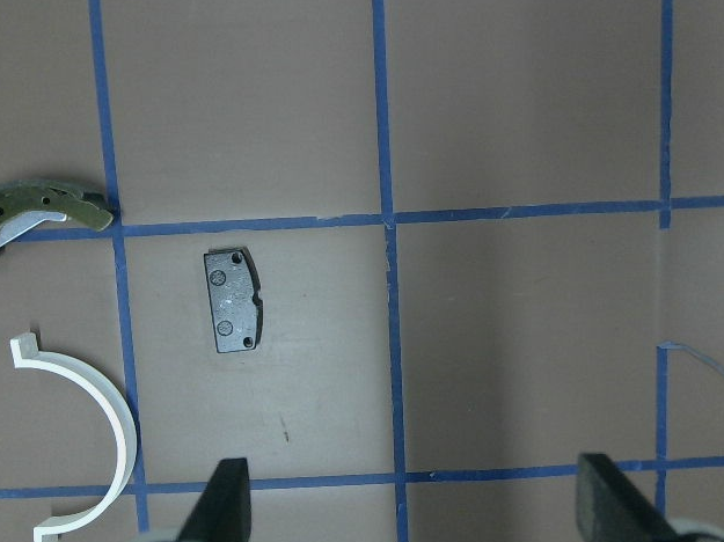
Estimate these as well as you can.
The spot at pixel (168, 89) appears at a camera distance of 46.5 centimetres.
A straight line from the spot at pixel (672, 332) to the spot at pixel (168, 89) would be 49.4 centimetres long.
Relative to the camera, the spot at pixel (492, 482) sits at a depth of 49.6 centimetres.
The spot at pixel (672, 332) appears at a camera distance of 48.0 centimetres.
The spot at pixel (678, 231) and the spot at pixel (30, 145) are 57.3 centimetres apart.
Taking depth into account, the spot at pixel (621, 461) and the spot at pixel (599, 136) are 29.7 centimetres apart.
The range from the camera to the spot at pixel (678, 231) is 47.1 centimetres.
